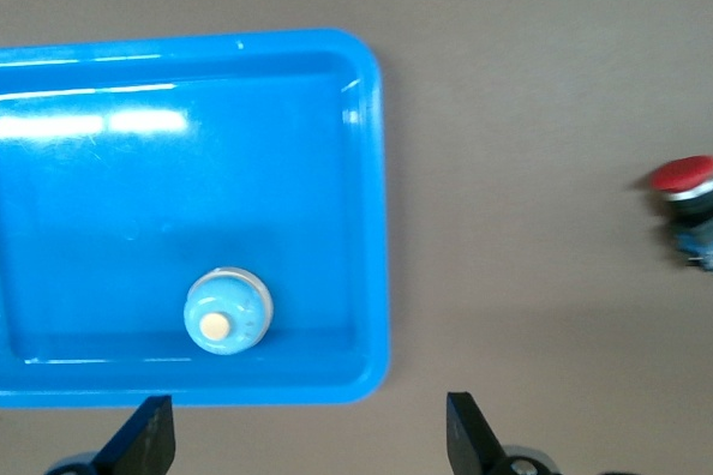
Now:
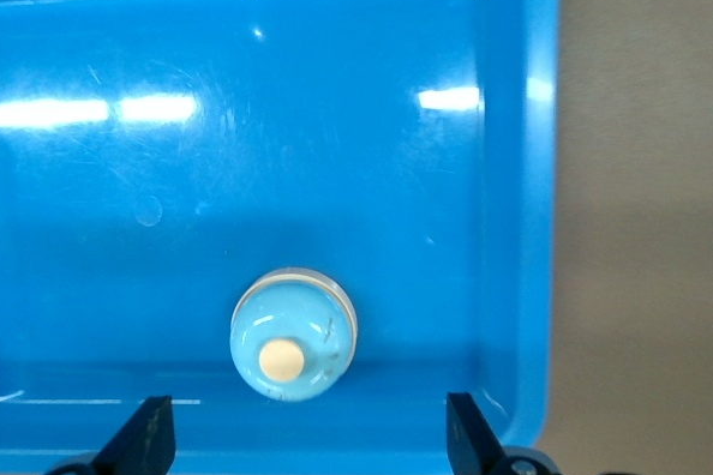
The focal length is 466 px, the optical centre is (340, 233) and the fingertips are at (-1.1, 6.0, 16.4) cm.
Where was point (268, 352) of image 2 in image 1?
[206, 322]
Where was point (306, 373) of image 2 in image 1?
[231, 335]
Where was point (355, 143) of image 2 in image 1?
[267, 182]
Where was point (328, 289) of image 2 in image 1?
[248, 281]
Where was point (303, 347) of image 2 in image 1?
[228, 318]
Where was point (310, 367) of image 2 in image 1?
[233, 331]
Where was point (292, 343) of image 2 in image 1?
[221, 316]
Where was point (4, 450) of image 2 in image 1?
[35, 392]
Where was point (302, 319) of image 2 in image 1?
[229, 301]
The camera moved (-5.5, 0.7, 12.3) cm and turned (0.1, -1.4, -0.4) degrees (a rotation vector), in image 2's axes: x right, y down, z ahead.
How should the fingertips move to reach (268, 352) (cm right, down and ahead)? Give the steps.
Same point in image 1: (206, 322)
Lens distortion: small
With the camera's turn undone = (206, 322) rotated by (-0.1, 1.4, 0.4) degrees = (218, 321)
Disparity in x = 218 - 268 = -50 px
Pixels from centre = 218 - 340 = -122 px
Depth = (focal length · move right - pixels from centre · move ahead) / disparity = (466 · (-5.5) - (-122) · 12.3) / (-50) = (-2563 - (-1500.6)) / (-50) = -1062.4 / (-50) = 21.2 cm
Right of the camera = (x - centre x) · depth / focal length = (268 - 340) · 21.2 / 466 = -3.3 cm
Down from the camera = (y - centre y) · depth / focal length = (352 - 233) · 21.2 / 466 = 5.4 cm
From the fingertips = (right, down, depth) - fingertips = (-3.3, 5.4, 21.2) - (-1.1, 6.0, 16.4) = (-2.2, -0.6, 4.8) cm
Between the fingers? no
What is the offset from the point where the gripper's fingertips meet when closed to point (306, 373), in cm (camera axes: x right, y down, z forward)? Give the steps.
Same point in image 1: (231, 335)
Lens distortion: small
With the camera's turn undone = (231, 335) rotated by (-0.1, 1.4, 0.4) degrees = (242, 335)
Disparity in x = 242 - 306 = -64 px
Pixels from centre = 242 - 340 = -98 px
Depth = (focal length · move right - pixels from centre · move ahead) / disparity = (466 · (-5.5) - (-98) · 12.3) / (-64) = (-2563 - (-1205.4)) / (-64) = -1357.6 / (-64) = 21.2 cm
Right of the camera = (x - centre x) · depth / focal length = (306 - 340) · 21.2 / 466 = -1.5 cm
Down from the camera = (y - centre y) · depth / focal length = (373 - 233) · 21.2 / 466 = 6.4 cm
From the fingertips = (right, down, depth) - fingertips = (-1.5, 6.4, 21.2) - (-1.1, 6.0, 16.4) = (-0.4, 0.4, 4.8) cm
Between the fingers? no
